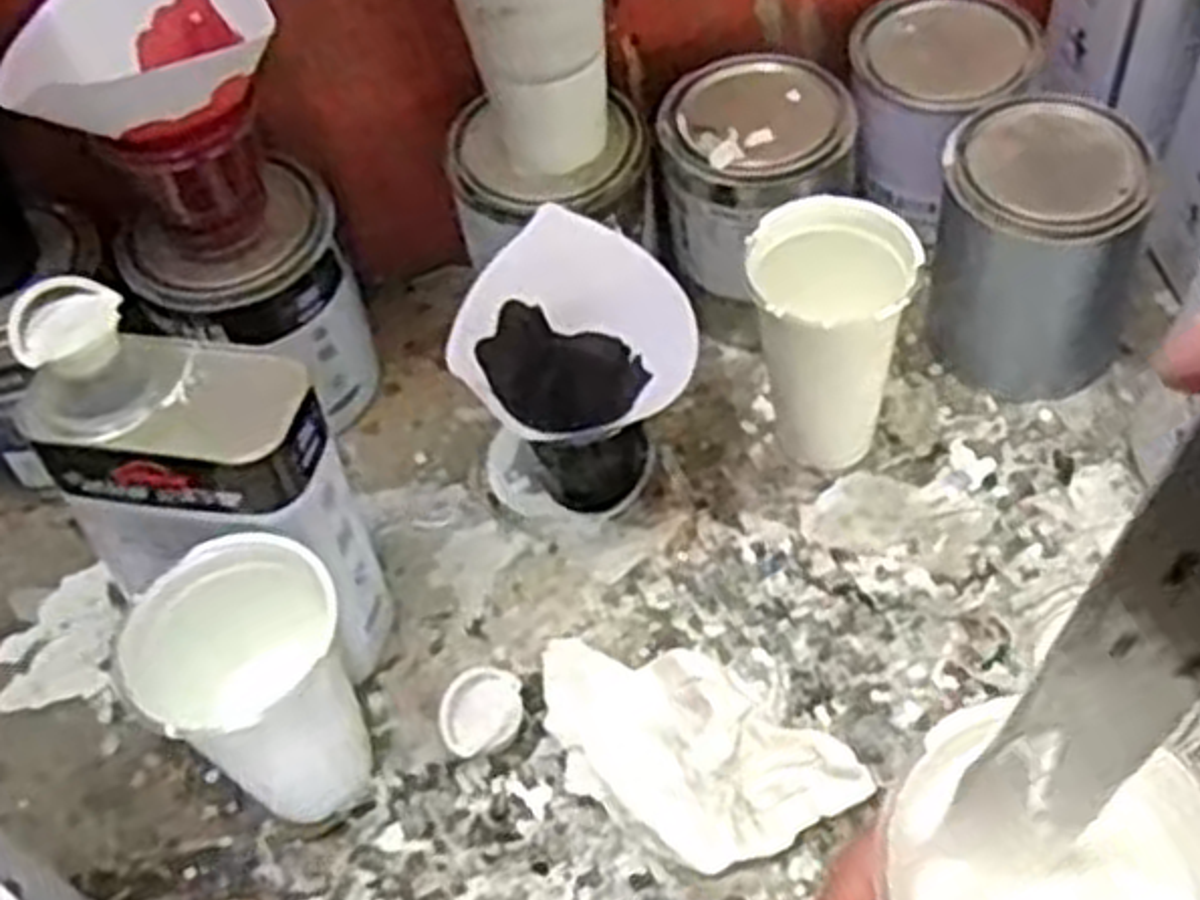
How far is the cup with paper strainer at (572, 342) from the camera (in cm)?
71.1
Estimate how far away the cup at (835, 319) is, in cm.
70.5
